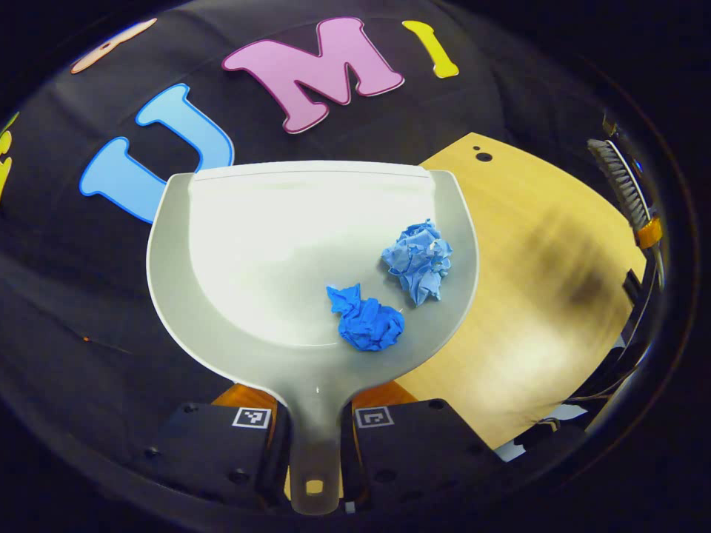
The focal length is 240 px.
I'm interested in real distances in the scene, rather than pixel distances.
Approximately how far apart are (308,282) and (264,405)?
7.7 cm

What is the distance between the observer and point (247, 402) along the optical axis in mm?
77

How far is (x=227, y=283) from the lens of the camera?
11.8 centimetres

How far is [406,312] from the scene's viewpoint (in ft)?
0.441

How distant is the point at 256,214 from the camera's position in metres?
0.125

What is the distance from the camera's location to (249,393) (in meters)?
0.082

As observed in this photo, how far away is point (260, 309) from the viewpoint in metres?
0.120

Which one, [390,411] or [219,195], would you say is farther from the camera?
[219,195]

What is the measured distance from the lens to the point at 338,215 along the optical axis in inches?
5.38

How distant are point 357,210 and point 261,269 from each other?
69mm

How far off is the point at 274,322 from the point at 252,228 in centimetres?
6.3

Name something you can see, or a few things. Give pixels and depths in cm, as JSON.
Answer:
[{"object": "dustpan", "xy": [282, 252], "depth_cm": 12.8}]

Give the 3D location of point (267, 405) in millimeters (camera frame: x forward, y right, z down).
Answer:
(77, -34, 67)

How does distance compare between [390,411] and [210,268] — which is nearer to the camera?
[390,411]

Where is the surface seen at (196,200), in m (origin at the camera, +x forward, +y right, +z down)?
(0.116, -0.097, -0.048)

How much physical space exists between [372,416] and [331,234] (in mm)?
108

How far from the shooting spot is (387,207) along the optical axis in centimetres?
14.4
